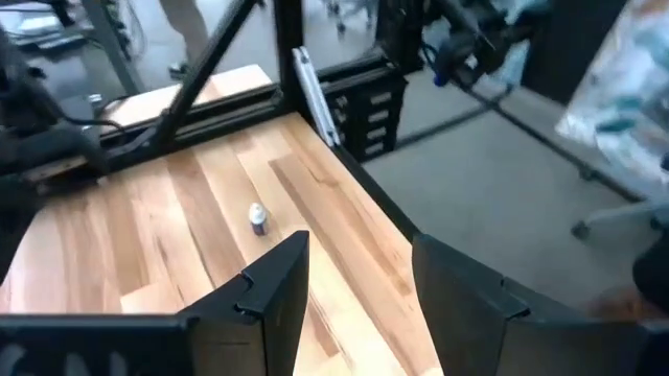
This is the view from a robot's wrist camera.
What's the horizontal offset of the white cap from the tool tip in this view?
I'd say 10.4 cm to the left.

In the direction the fingers point, how far is the white cap ahead of the jaws?
That'd be 26.1 cm.

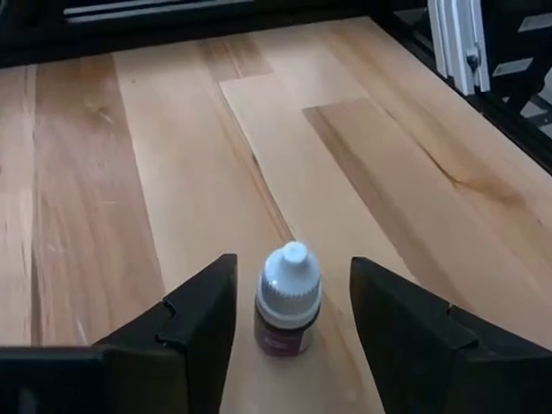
What's the horizontal offset of the white cap from the tool tip in this view?
I'd say 0.5 cm to the left.

